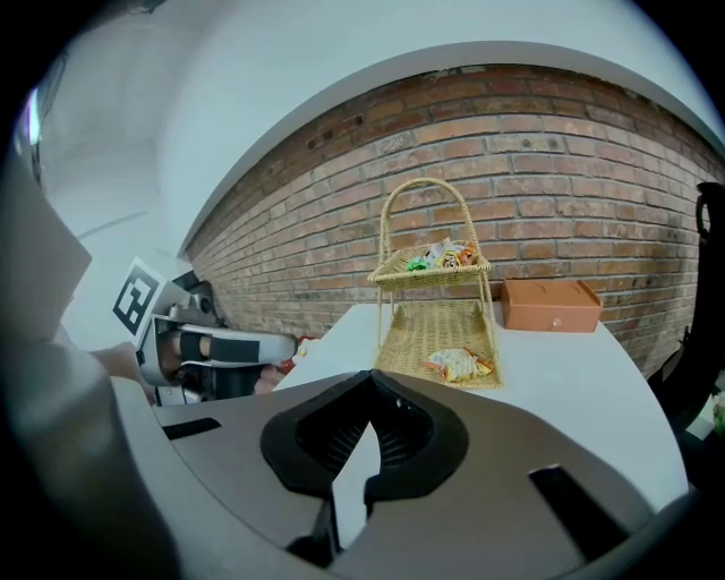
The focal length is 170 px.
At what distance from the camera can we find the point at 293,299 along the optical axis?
85.2 centimetres

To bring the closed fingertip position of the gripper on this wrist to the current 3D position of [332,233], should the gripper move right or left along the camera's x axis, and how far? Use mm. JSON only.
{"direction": "left", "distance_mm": 131}

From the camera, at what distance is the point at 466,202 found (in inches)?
15.74

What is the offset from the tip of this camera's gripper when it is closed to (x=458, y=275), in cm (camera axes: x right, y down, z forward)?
(11.3, -6.7, 8.6)

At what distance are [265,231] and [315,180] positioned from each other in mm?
391

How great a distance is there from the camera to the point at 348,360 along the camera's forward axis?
39.7 centimetres

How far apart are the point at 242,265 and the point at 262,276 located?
8.37 inches

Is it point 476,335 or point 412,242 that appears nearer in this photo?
point 476,335

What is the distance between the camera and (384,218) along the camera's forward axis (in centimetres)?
27.1

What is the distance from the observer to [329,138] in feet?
1.50

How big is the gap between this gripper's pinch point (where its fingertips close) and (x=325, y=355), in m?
0.37

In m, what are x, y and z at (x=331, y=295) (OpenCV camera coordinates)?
(-0.167, 0.031, 0.727)

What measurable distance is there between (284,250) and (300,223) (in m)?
0.17

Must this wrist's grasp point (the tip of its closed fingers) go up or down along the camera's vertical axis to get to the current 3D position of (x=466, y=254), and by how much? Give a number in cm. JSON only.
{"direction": "up", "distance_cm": 9.6}

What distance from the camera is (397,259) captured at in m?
0.34

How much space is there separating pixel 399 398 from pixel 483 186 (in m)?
0.52

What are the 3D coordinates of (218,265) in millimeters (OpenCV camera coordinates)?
(-1259, -184, 1142)

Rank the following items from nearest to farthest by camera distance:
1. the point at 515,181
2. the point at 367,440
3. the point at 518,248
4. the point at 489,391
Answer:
the point at 367,440 → the point at 489,391 → the point at 515,181 → the point at 518,248

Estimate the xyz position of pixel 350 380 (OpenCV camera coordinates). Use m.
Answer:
(-0.012, 0.056, 0.096)

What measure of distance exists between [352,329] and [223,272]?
1.30m

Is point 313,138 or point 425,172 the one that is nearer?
point 425,172

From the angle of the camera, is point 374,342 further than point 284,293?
No

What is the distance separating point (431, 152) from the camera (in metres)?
0.38

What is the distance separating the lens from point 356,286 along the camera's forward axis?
655 millimetres

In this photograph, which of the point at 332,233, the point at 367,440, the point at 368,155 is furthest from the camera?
the point at 332,233

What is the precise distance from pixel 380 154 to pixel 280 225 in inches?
20.27

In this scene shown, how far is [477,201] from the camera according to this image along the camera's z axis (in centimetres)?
38.6
